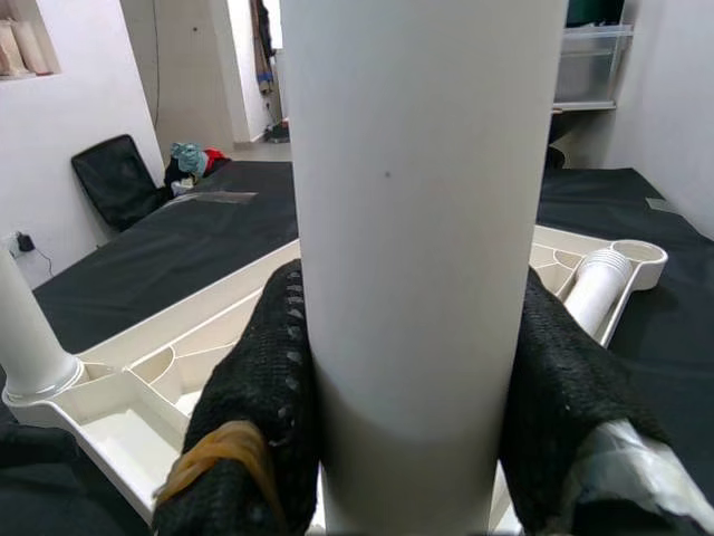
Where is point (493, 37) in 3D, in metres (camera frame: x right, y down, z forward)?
(0.015, -0.025, 0.049)

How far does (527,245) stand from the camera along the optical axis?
0.195 ft

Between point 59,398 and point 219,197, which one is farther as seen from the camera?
point 219,197

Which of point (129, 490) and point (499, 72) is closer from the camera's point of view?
point (499, 72)

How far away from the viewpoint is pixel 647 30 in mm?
786

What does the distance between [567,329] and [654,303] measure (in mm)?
498

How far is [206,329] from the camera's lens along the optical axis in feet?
1.33

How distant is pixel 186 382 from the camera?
0.36 m

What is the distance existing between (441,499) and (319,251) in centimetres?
4.2

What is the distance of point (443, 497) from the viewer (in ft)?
0.22

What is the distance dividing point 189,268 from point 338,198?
0.56 m

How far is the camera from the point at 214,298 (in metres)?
0.45

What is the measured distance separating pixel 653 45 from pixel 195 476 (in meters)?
0.97

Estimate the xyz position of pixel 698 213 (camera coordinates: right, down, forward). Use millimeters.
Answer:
(499, -70, 656)

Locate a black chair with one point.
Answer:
(113,185)

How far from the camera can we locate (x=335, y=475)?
0.07 metres

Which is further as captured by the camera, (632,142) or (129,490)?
(632,142)

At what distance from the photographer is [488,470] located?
71mm
